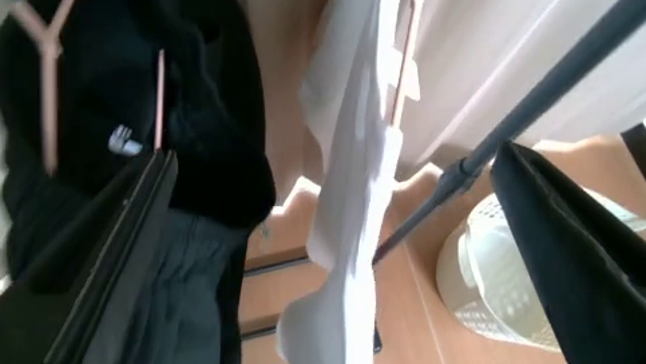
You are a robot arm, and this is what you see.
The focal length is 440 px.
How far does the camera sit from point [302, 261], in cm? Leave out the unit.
127
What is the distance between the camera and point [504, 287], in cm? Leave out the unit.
124
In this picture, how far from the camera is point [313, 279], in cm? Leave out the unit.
126
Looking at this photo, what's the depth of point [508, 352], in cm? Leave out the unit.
121
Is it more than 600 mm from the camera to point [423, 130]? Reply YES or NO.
YES.
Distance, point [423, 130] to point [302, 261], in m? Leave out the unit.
0.53
